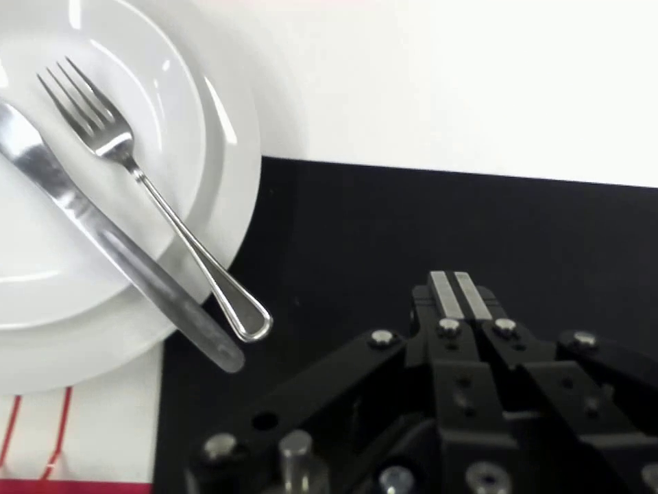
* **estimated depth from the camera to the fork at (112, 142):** 0.258 m
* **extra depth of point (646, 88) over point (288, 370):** 0.042 m
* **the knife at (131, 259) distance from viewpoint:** 0.238 m
